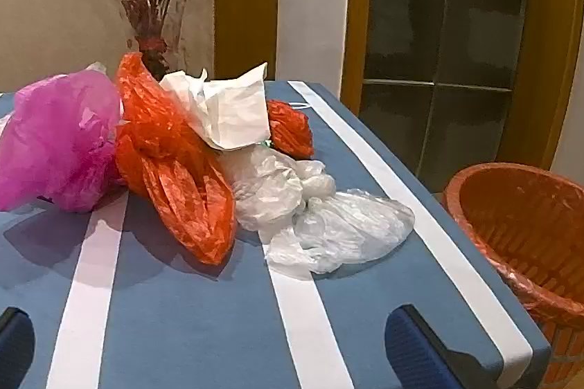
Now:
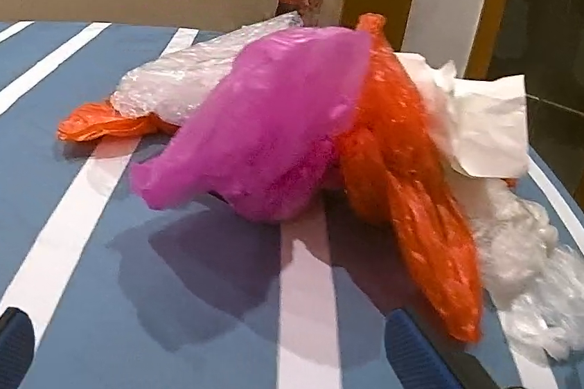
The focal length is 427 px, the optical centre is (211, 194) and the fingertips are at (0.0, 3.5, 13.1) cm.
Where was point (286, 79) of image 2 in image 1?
[41, 110]
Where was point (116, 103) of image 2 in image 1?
out of view
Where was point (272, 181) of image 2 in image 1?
[66, 180]
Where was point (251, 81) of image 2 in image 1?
[22, 115]
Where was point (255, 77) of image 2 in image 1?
[23, 112]
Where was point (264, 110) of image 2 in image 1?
[37, 133]
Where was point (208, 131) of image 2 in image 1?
[7, 154]
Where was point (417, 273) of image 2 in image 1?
[167, 222]
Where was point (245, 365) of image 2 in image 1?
[49, 292]
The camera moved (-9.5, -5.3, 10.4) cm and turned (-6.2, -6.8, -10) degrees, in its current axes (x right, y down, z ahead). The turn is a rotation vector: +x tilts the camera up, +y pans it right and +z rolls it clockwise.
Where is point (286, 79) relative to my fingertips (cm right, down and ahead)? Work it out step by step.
Same point in image 1: (41, 110)
Lens distortion: too large to triangulate
Depth by eye ≈ 14.8 cm
Right of the camera ≈ 2.7 cm
Down from the camera ≈ -4.1 cm
From the fingertips = (right, down, depth) − fingertips = (2.7, -4.1, 14.8) − (0.0, 3.5, 13.1) = (2.7, -7.6, 1.7) cm
Between the fingers? no
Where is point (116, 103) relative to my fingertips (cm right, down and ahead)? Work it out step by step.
Same point in image 1: out of view, so can't triangulate
Depth by eye ≈ 25.5 cm
Right of the camera ≈ -5.8 cm
Down from the camera ≈ -5.6 cm
From the fingertips = (right, down, depth) − fingertips = (-5.8, -5.6, 25.5) − (0.0, 3.5, 13.1) = (-5.8, -9.1, 12.4) cm
Between the fingers? no
